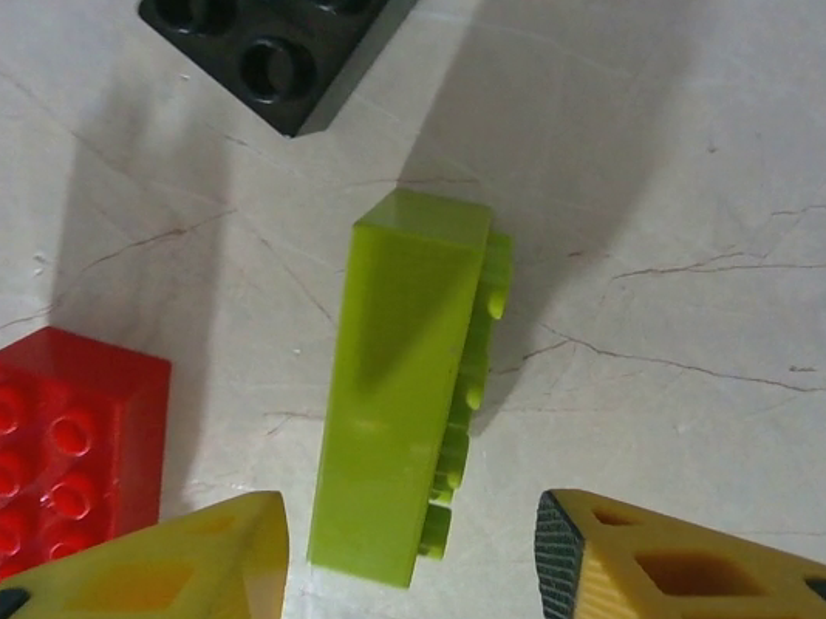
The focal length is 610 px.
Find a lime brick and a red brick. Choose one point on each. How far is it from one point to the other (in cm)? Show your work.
Lime brick: pixel (402, 403), depth ≈ 9.4 cm
Red brick: pixel (71, 440), depth ≈ 12.1 cm
Offset across the image ≈ 6.7 cm
Depth offset = 12.1 - 9.4 = 2.7 cm
Total distance = sqrt(offset across the image^2 + depth offset^2) = sqrt(6.7^2 + 2.7^2) = 7.2 cm
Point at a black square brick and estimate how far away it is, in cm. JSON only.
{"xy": [274, 14], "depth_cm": 9.1}
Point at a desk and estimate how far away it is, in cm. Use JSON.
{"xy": [720, 153], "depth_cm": 10.4}
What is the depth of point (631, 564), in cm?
6.7
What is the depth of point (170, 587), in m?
0.07
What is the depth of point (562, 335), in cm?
11.9
